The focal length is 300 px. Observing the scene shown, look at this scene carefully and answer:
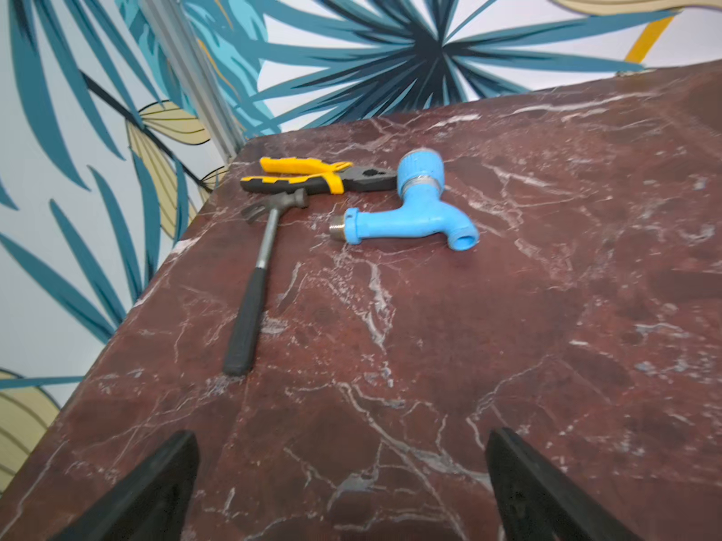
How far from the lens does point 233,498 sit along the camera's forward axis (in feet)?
0.51

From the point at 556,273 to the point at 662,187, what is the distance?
0.11 meters

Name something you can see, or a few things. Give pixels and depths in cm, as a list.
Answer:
- small hammer (256, 291): 22.8 cm
- blue plastic tap (415, 220): 22.8 cm

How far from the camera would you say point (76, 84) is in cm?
27.0

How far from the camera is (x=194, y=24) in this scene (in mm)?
370

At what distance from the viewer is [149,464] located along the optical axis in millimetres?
72

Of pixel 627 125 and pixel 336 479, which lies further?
pixel 627 125

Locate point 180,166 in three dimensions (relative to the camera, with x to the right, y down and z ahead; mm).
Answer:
(-244, -131, 391)

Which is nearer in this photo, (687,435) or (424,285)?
(687,435)

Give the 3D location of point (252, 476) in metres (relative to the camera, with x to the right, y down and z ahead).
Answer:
(-0.059, 0.103, 0.159)

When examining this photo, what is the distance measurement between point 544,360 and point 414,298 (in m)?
0.08

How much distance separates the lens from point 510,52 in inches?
14.05

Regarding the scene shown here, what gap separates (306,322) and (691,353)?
0.681 feet

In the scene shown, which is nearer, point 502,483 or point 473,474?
point 502,483

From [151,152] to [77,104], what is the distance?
8.2cm

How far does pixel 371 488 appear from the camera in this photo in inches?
5.80

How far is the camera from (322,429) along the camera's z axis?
0.17 m

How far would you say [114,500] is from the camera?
0.203ft
